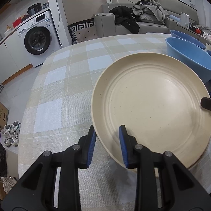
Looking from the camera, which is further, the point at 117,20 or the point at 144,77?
the point at 117,20

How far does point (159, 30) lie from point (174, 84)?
2.01 m

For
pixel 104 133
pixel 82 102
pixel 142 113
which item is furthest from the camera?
pixel 82 102

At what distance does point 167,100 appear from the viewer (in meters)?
0.17

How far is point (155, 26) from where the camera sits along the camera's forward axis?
124.2cm

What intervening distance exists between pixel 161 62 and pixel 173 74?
4.1cm

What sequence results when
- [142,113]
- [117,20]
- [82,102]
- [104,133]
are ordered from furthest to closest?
[117,20]
[82,102]
[142,113]
[104,133]

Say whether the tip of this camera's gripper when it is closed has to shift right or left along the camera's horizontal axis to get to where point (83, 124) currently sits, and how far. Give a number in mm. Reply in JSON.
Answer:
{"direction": "left", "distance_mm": 50}

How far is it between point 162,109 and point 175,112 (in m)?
0.03

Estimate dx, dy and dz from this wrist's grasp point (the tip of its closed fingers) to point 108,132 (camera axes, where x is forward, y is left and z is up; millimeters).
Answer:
(20, -2, -8)

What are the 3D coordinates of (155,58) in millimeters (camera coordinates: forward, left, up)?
(183, -112, 105)

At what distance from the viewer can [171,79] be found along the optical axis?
18.4 cm

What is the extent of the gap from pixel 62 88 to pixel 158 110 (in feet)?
0.90

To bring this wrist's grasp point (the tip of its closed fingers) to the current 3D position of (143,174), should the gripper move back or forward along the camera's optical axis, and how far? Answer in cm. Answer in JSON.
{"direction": "back", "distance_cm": 8.2}

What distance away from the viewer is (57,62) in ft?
1.36

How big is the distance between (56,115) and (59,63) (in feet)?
0.99

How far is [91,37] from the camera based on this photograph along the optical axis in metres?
1.97

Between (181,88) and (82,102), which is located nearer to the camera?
(181,88)

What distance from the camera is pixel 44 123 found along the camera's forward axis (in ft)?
0.73

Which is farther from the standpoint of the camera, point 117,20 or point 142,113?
point 117,20

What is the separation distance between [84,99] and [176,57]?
27.5cm

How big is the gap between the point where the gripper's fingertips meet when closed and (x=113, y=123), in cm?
3.4

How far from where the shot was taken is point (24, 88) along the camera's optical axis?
1433mm

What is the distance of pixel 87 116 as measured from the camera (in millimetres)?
223

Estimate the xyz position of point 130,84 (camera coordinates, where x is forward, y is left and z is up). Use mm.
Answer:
(190, -50, 42)

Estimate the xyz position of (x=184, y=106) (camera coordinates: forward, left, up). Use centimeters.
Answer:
(16.3, -17.0, -0.2)

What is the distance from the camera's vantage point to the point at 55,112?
240 millimetres
